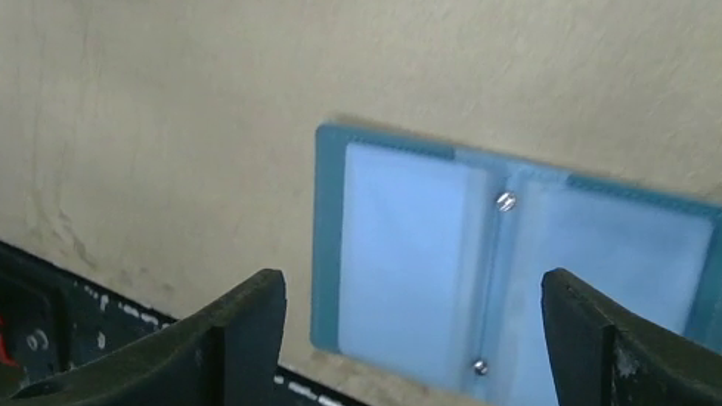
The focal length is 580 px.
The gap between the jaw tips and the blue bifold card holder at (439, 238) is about 0.08 m.
